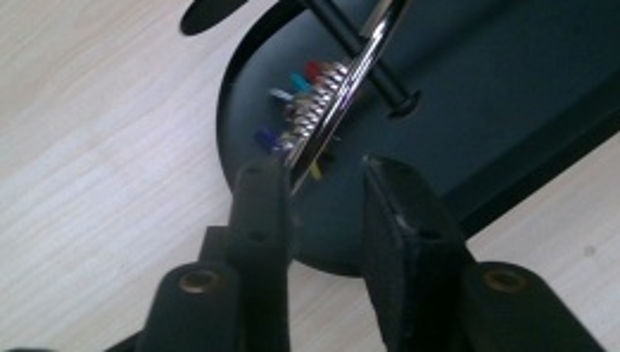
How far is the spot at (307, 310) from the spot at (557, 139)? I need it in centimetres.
Around 16.9 cm.
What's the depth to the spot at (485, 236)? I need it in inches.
The depth is 11.6 in.
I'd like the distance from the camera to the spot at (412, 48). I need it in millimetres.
Looks like 291 mm.
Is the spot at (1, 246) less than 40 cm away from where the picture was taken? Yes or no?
Yes
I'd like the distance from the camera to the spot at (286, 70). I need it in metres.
That's 0.284 m.
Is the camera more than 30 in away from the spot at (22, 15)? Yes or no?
No
